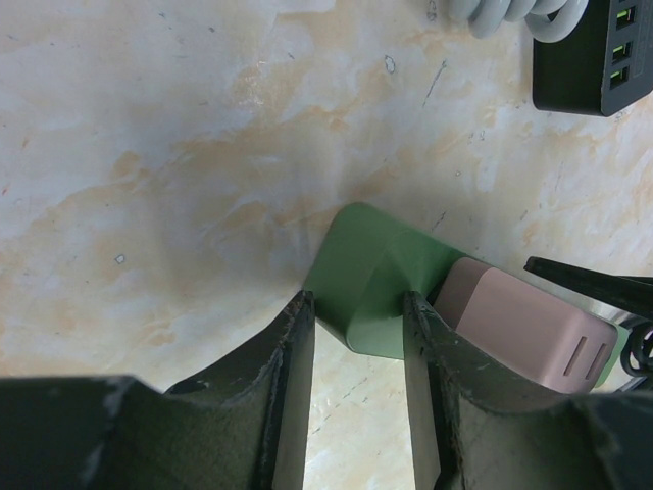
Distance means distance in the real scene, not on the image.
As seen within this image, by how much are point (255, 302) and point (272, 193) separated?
0.038 metres

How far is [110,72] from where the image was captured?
0.107 m

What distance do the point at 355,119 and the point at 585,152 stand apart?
0.154 meters

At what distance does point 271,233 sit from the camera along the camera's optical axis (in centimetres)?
14.5

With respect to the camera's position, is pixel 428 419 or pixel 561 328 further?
pixel 561 328

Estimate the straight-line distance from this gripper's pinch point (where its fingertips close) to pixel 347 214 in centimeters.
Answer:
3.0

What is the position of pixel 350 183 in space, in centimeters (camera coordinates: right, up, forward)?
(0.9, 2.2, 15.4)

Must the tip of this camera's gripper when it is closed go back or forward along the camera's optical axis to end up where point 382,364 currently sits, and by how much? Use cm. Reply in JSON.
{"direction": "forward", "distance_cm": 5.0}

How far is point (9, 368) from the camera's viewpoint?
11.9 cm

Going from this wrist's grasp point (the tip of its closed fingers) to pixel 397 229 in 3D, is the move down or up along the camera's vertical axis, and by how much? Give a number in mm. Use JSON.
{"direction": "up", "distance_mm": 24}

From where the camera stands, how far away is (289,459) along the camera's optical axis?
86 mm

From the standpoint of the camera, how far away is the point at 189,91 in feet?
0.385

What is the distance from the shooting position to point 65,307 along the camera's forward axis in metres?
0.121

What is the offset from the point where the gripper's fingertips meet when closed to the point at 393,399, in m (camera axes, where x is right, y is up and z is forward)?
(0.022, -0.056, 0.064)

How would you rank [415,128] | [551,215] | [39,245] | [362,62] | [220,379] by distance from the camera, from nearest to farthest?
[220,379], [39,245], [362,62], [415,128], [551,215]

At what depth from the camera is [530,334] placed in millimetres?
121

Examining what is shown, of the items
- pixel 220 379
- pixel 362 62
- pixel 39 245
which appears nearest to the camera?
pixel 220 379

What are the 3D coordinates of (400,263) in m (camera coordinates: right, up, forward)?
(0.024, -0.006, 0.139)

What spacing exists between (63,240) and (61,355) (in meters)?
0.033

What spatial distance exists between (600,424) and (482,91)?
0.164 meters

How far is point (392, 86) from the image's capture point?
149mm

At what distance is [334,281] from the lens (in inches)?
5.69

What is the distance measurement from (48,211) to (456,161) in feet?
0.461

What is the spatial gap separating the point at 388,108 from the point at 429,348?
9.0cm

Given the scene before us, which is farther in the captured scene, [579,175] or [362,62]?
[579,175]

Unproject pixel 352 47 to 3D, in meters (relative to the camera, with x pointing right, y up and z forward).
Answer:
(0.008, 0.061, 0.136)

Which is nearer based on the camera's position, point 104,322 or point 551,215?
point 104,322
